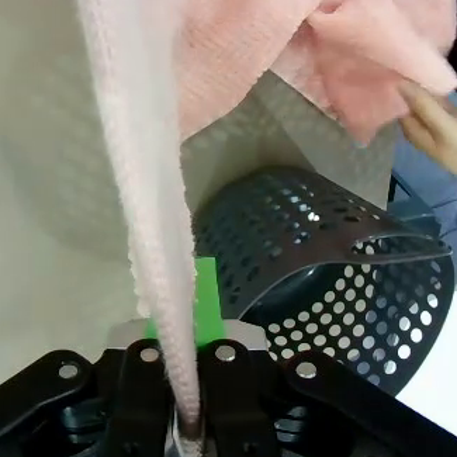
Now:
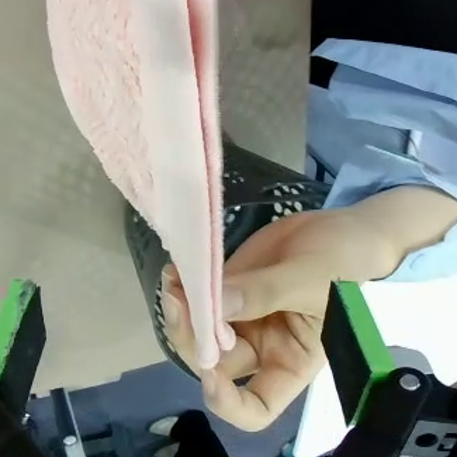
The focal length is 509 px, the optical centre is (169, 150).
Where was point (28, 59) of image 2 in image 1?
[83, 66]
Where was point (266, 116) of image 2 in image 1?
[352, 136]
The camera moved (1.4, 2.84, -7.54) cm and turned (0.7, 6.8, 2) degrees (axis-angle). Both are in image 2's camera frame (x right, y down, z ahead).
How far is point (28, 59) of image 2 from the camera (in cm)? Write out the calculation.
Same point in image 1: (83, 66)
Lens distortion: too large to triangulate
Depth: about 52.4 cm
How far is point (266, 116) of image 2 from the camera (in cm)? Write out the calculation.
Same point in image 1: (352, 136)
Lens distortion: too large to triangulate
Depth: about 64.7 cm
